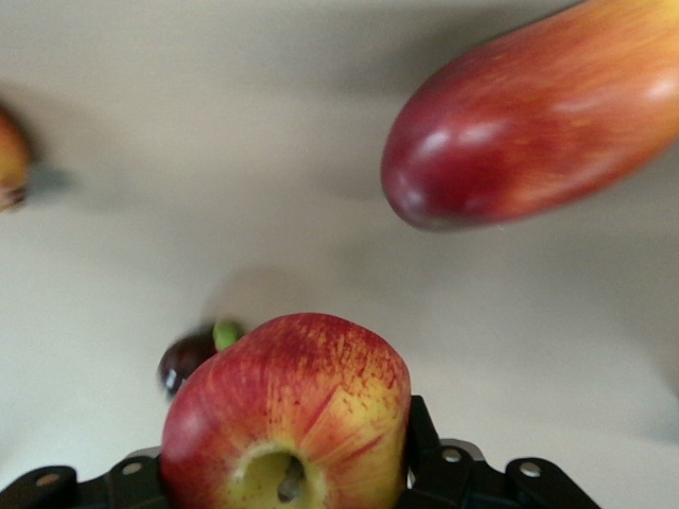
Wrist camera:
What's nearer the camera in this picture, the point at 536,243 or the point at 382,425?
the point at 382,425

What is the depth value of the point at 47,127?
roughly 0.235 meters

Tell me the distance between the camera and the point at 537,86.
roughly 0.127 meters

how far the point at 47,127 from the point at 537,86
roughly 0.256 meters

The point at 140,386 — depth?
roughly 0.396 meters

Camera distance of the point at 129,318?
roughly 0.332 meters

